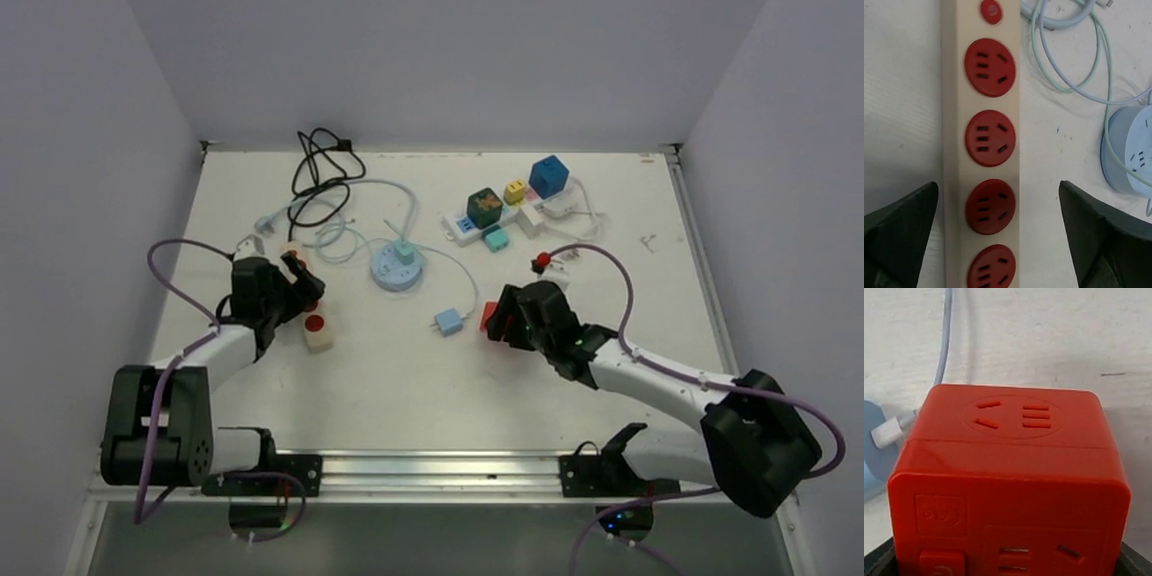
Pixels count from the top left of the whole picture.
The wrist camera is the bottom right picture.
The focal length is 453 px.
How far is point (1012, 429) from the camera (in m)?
0.125
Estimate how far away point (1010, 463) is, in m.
0.110
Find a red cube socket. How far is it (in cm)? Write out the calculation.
Position in the image: (1006, 474)
Opposite edges: (891, 507), (1125, 519)
Apparent size = √((1125 − 891)² + (519 − 507)²) = 234 px
Real size ≈ 5.8 cm
Distance = focal length × real size ÷ apparent size = 453 × 5.8 ÷ 234 = 11.2 cm
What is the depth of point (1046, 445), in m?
0.118
